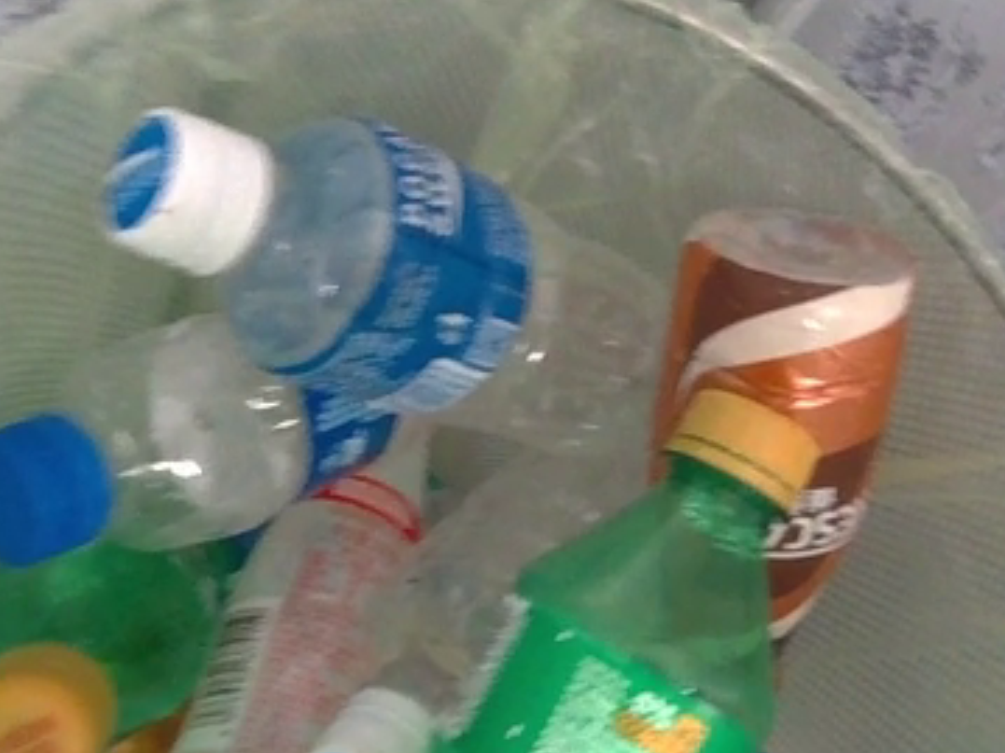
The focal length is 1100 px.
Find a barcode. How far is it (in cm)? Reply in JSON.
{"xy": [216, 704], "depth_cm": 28.5}
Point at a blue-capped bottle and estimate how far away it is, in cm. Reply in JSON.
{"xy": [384, 275], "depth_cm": 23.0}
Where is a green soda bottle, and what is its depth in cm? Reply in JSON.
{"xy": [617, 718], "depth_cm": 20.6}
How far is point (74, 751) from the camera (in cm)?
22.3
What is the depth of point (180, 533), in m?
0.258
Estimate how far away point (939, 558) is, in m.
0.277
